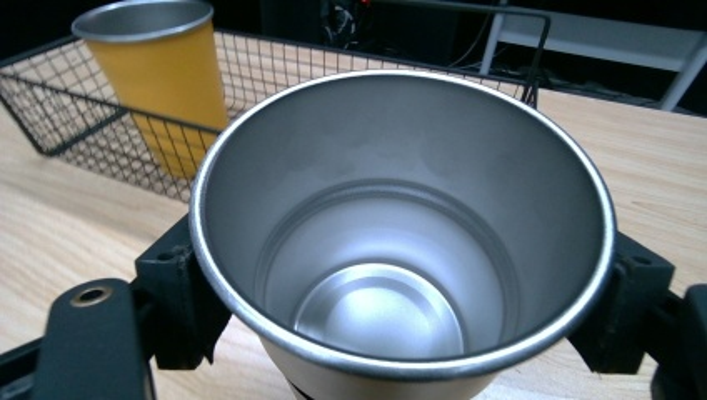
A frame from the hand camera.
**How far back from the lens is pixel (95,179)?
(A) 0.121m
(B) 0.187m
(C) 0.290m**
C

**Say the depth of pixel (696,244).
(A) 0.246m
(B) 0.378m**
A

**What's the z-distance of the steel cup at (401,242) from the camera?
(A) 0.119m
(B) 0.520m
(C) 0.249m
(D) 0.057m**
A

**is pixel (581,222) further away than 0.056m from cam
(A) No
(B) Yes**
B

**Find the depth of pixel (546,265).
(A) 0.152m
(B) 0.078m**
B

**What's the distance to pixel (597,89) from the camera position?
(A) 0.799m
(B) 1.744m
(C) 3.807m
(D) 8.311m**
B

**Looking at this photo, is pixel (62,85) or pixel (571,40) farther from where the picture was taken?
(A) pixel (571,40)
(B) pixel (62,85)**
A

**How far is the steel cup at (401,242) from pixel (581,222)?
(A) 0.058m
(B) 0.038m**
A

